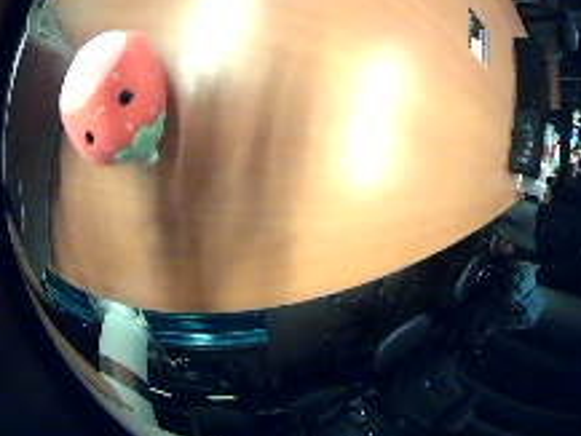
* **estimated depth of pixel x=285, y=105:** 0.234 m
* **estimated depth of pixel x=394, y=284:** 1.755 m
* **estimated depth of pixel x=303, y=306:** 1.467 m
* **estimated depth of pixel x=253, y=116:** 0.232 m
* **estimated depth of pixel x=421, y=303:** 2.073 m
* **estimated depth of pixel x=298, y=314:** 1.487 m
